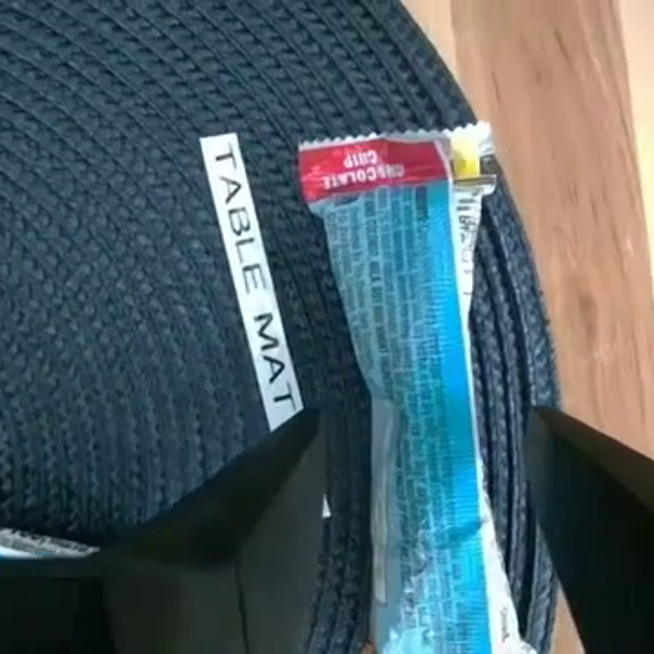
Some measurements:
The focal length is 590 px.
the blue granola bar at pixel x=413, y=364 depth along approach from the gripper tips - 1.2 centimeters.
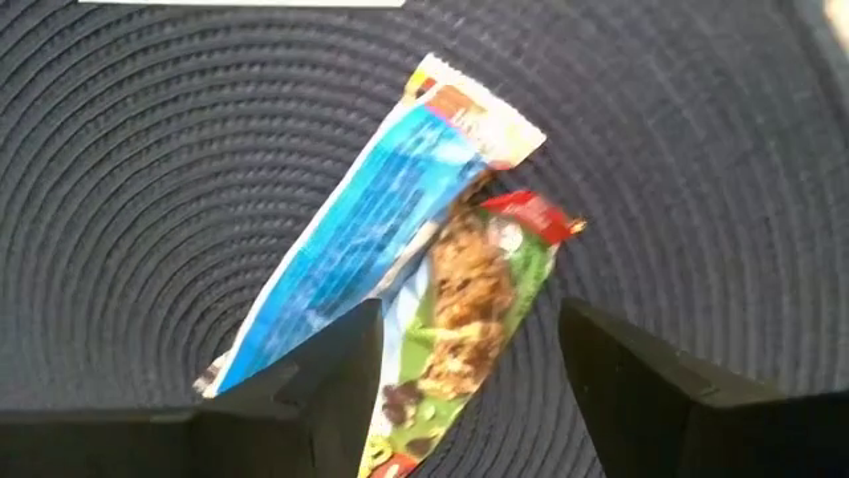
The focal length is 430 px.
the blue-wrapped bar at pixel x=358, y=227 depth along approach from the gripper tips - 1.0 centimeters.
